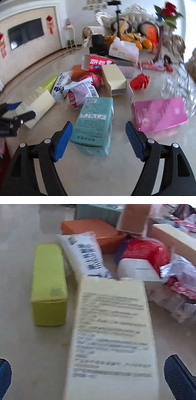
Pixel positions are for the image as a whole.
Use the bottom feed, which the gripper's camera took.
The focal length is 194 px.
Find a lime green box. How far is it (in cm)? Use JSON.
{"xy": [49, 283], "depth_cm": 15.6}
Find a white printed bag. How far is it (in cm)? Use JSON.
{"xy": [85, 255], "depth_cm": 19.4}
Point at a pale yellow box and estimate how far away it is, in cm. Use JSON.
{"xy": [112, 343], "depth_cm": 9.9}
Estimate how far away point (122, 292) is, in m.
0.127
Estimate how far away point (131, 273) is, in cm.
18.9
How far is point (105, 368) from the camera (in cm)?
8.9
